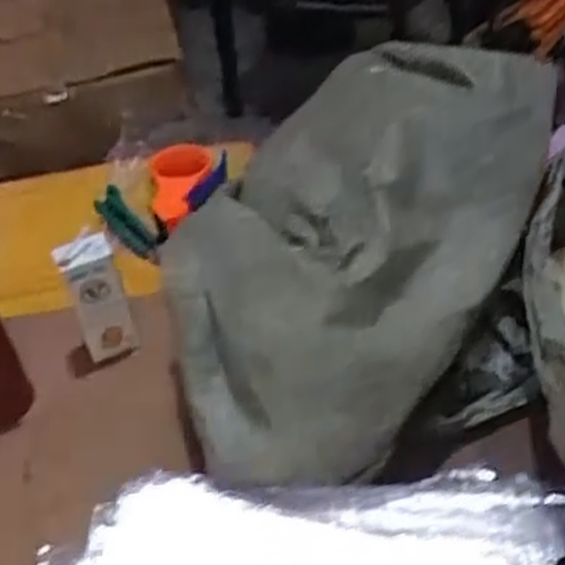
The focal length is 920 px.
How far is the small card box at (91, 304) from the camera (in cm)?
95.4
